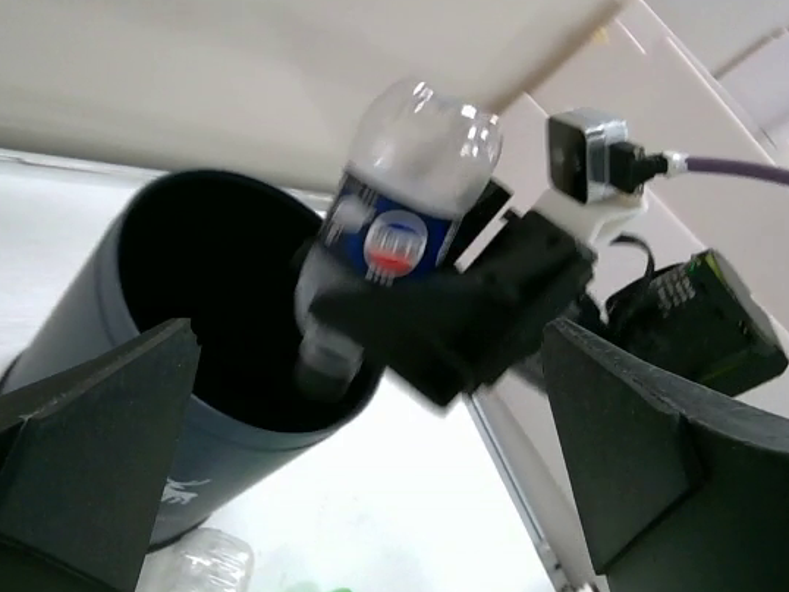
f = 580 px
Along the gripper's forward direction, how far do the fingertips have left to the held bottle? [centimetres]
=> 9 cm
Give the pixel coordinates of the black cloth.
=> I don't see a black cloth.
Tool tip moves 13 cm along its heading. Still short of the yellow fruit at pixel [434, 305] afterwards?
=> I can't see the yellow fruit here.
